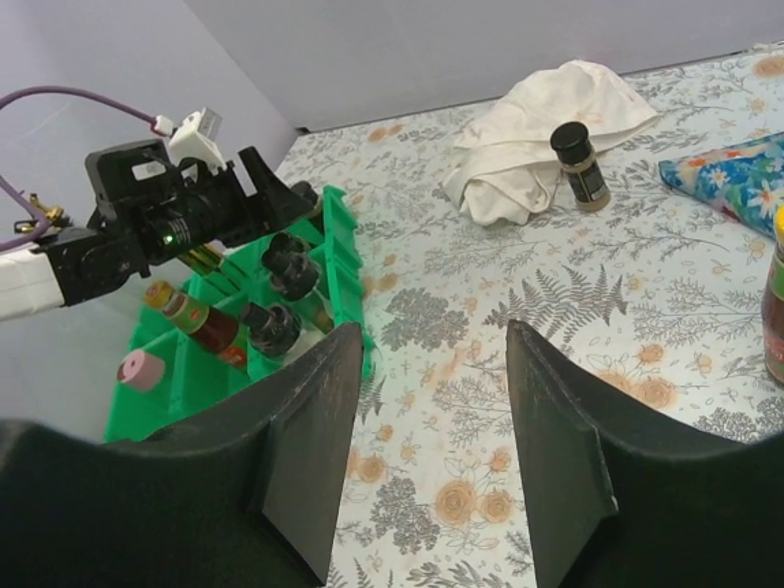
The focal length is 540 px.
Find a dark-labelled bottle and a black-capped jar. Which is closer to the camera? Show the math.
Dark-labelled bottle: at (211, 327), depth ≈ 63.2 cm
Black-capped jar: at (571, 144), depth ≈ 55.7 cm
Compare the depths: 55.7 < 63.2
Closer: black-capped jar
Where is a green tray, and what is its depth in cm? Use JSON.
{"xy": [196, 382], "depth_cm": 68.4}
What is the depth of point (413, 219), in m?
0.775
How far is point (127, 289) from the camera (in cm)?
87.9
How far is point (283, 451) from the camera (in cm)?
7.4
